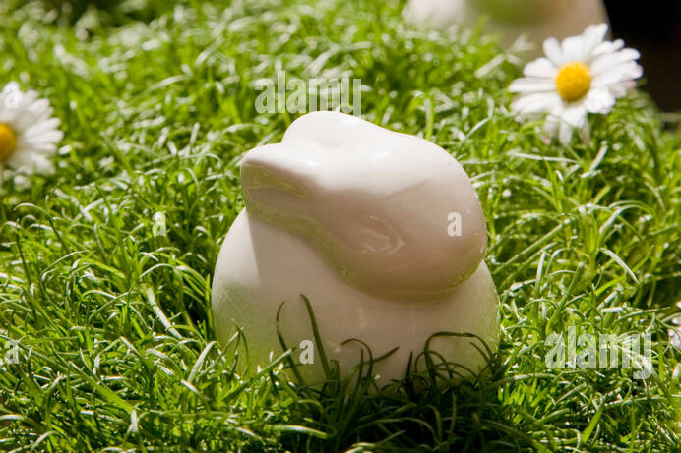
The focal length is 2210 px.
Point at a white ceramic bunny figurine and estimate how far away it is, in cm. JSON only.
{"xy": [357, 252], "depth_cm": 44.3}
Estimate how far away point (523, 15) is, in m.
0.623
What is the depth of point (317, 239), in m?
0.450
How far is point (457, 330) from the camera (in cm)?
45.9
